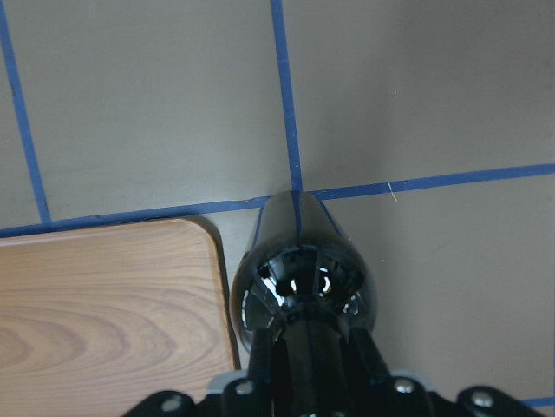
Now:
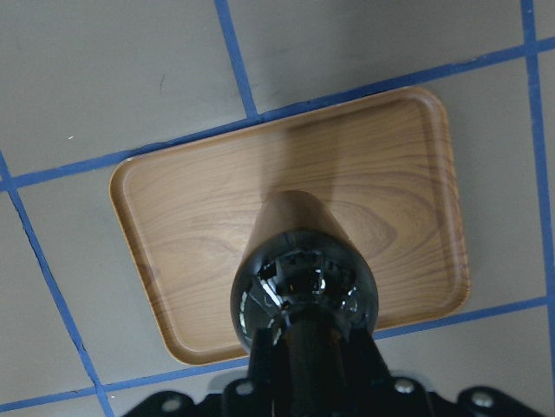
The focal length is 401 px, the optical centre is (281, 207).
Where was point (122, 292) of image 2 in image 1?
out of view
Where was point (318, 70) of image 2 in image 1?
[108, 191]
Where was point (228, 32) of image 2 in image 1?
[28, 147]
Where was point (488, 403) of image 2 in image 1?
on the gripper
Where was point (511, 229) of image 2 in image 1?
hidden
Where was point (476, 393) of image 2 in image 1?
on the gripper
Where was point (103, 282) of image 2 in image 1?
out of view
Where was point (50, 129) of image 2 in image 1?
out of view
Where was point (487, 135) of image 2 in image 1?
hidden
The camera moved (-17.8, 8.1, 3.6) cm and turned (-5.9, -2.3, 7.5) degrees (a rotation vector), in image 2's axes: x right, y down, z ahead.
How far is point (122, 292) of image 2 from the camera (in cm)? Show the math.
Same point in image 1: out of view, so can't triangulate
Depth by eye: about 39.6 cm
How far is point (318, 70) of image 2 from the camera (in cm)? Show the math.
Same point in image 1: (108, 191)
Lens distortion: small
With the camera's turn undone = (108, 191) rotated by (5.9, 2.3, -7.5) degrees = (122, 172)
Parallax in x = 122 - 318 = -196 px
Pixels from centre = 122 - 281 = -159 px
Depth = (focal length * move right - pixels from centre * move ahead) / parallax = (401 * (-17.8) - (-159) * 3.6) / (-196) = (-7137.8 - (-572.4)) / (-196) = -6565.4 / (-196) = 33.5 cm
